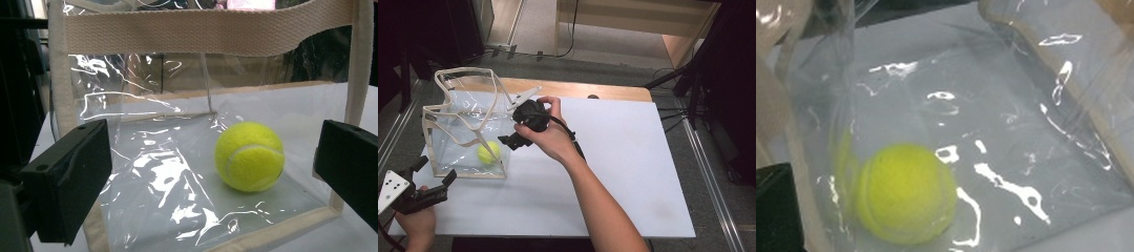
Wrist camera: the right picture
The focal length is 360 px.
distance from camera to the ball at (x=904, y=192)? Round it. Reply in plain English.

The ball at (x=904, y=192) has a depth from the camera of 21 centimetres.

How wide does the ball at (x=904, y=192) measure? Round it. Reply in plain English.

Measured across, the ball at (x=904, y=192) comes to 6 centimetres.

